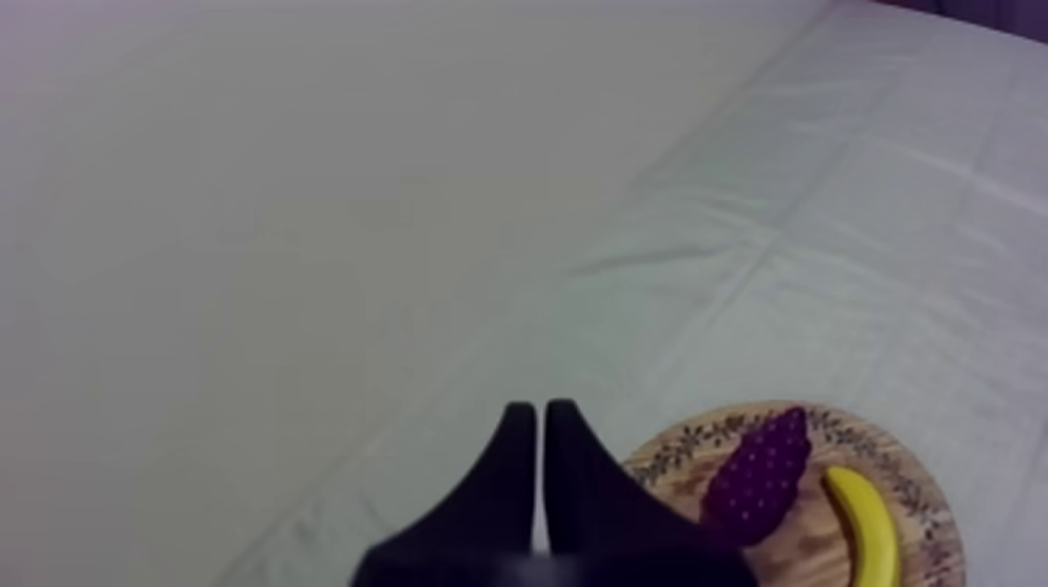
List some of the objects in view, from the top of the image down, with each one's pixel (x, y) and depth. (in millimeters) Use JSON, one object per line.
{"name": "round wooden plate", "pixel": [677, 466], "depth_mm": 492}
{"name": "purple toy grapes", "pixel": [750, 495], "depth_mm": 410}
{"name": "yellow toy banana", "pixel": [872, 530], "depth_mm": 368}

